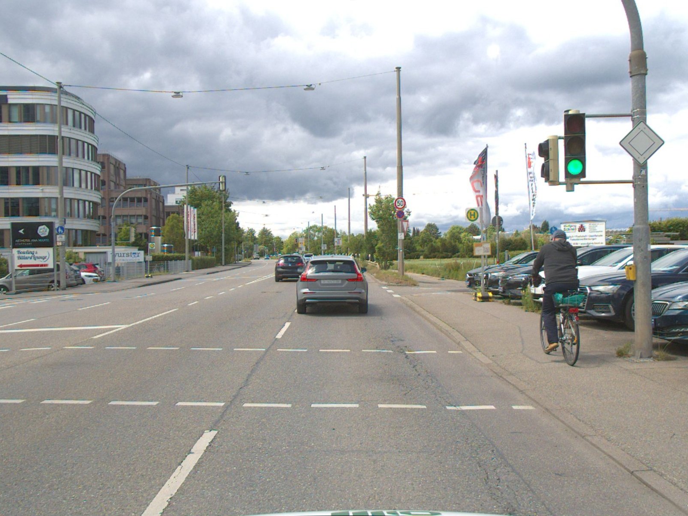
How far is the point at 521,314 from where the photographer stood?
15065mm

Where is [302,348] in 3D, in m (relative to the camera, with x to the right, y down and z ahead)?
(-0.69, 1.44, 11.64)

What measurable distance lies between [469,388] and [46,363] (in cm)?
593

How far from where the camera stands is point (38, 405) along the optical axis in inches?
283

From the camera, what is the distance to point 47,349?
1140 centimetres

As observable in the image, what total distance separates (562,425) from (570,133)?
412 cm

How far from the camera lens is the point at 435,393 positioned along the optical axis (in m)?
7.87

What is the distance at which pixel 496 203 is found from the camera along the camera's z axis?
25.6m

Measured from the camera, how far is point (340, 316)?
57.6ft

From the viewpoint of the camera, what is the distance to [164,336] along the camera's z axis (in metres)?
13.1

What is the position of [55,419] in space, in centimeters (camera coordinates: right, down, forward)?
(-271, 145, 657)

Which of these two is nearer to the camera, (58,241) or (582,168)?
(582,168)

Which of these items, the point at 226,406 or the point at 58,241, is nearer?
the point at 226,406

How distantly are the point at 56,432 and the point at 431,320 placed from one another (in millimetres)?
10805

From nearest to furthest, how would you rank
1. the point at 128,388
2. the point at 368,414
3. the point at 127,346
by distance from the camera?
the point at 368,414, the point at 128,388, the point at 127,346

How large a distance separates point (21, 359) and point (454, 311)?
9.91 meters

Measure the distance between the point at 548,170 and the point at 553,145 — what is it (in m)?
0.32

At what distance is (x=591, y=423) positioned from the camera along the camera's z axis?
20.8 feet

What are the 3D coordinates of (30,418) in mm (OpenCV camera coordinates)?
(-2938, 1433, 6549)

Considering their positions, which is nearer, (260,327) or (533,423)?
(533,423)

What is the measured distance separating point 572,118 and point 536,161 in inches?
1299

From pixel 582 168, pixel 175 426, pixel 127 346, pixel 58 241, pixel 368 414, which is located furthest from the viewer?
pixel 58 241

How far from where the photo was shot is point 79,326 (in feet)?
51.7
